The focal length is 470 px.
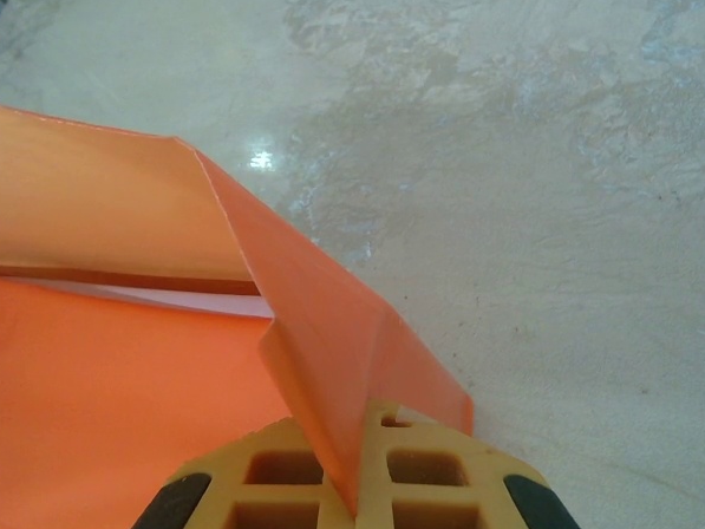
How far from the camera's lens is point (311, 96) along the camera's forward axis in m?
0.35

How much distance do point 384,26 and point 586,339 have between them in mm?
269

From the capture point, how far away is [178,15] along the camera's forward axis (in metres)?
0.46

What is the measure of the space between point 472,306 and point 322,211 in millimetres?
116

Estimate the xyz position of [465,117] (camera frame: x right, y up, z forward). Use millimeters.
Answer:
(73, 94, 295)

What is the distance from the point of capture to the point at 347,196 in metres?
0.30

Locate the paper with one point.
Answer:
[100,376]

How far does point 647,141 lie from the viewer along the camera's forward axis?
0.25 meters

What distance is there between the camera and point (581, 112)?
0.27 meters

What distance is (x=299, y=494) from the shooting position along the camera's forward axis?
0.201ft

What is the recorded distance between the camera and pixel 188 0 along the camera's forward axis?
1.508ft

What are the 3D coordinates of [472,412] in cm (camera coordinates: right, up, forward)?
(5.8, -7.1, 22.5)

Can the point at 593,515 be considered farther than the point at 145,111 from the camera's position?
No

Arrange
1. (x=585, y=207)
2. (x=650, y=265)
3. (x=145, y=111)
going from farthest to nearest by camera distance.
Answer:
(x=145, y=111)
(x=585, y=207)
(x=650, y=265)

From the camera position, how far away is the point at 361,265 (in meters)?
0.28

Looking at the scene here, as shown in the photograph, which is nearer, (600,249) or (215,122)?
(600,249)

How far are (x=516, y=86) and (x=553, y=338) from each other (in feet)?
0.53

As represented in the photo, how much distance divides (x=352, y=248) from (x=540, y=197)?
0.11 m

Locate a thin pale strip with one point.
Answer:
(124,292)
